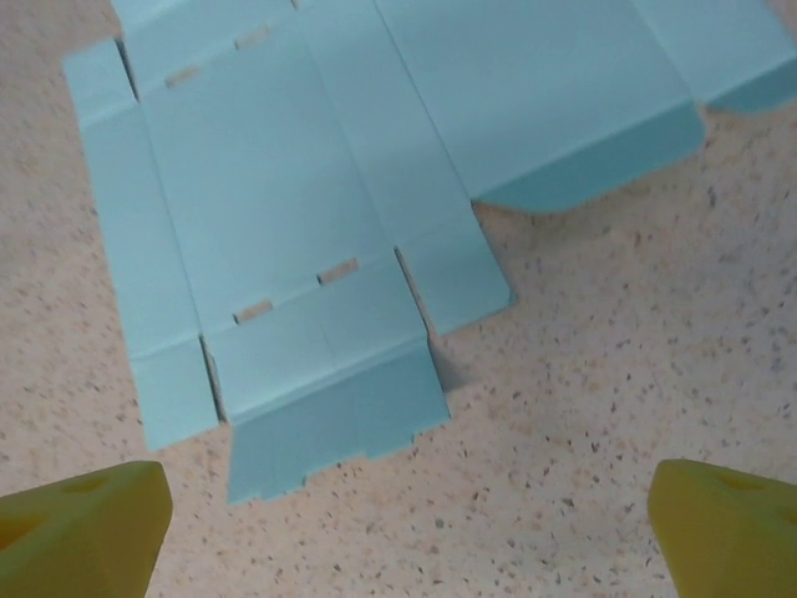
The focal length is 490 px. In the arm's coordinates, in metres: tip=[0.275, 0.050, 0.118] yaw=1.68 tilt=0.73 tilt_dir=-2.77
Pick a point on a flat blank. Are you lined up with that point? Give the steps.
Flat blank: pixel (274, 199)
Where the gripper would land, going straight down: (467, 452)
Error right in the image ≈ -0.089 m
Error up in the image ≈ 0.117 m
Image right, in the arm's axes = (cos(yaw), sin(yaw)) = (cos(1.68), sin(1.68)) = (-0.109, 0.994)
Image up, in the arm's axes = (-sin(yaw), cos(yaw)) = (-0.994, -0.109)
Move = error right · image right + error up · image up = -0.089 · (-0.109, 0.994) + 0.117 · (-0.994, -0.109) = (-0.107, -0.101) m
Goal = tip + move = (0.275, 0.050) + (-0.107, -0.101) = (0.168, -0.051) m
Distance to move = √((-0.107)² + (-0.101)²) = 0.147 m
Lined up (within 0.02 m)? 0.147 ≥ 0.02, so no
